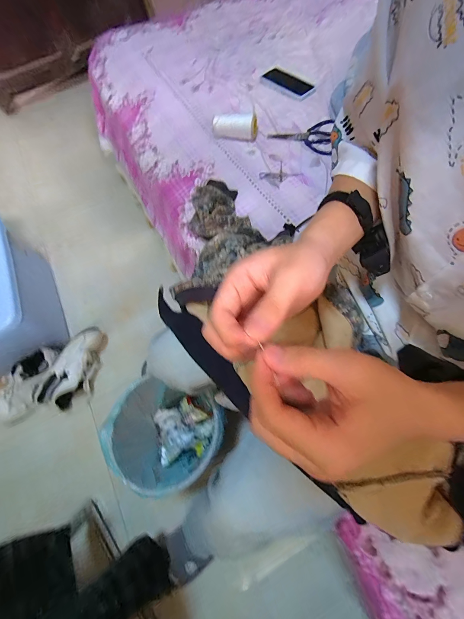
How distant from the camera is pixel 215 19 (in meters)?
0.932

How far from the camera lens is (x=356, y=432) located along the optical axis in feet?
0.519

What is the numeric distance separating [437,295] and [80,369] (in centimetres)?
98.8

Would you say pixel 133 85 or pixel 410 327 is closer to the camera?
pixel 410 327

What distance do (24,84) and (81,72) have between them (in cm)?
32.9

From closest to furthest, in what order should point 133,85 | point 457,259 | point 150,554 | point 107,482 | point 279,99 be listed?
point 457,259 → point 150,554 → point 279,99 → point 133,85 → point 107,482

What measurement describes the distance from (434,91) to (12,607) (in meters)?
0.810

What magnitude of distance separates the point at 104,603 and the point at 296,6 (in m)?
1.675

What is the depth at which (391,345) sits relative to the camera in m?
0.360

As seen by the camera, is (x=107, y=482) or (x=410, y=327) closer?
(x=410, y=327)

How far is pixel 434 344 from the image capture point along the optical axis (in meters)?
0.346

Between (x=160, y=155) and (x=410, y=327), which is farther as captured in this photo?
(x=160, y=155)

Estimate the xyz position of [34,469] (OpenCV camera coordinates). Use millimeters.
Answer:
(-600, 486, 940)

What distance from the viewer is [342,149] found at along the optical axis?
0.345 metres

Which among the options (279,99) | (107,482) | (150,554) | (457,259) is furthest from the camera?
(107,482)

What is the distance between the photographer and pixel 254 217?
608 mm

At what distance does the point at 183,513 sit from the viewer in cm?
83.2

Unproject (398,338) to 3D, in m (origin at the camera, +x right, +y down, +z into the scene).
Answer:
(0.222, 0.036, 0.356)

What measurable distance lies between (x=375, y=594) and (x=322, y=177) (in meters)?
0.742

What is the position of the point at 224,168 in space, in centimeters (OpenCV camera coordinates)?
(-1.4, -35.5, 67.0)

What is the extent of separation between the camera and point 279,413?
17.0cm

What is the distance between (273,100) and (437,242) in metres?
0.725

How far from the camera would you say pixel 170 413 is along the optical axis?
863 millimetres
